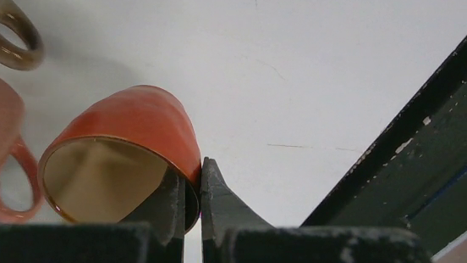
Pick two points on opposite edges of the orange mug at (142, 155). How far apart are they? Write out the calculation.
True span ≈ 5.9 cm
Edge pixels: (46, 149), (200, 160)
Span in the image = √((200 − 46)² + (160 − 149)²) = 154 px
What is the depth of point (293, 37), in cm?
20.9
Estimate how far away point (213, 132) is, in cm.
24.7
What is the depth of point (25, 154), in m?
0.221
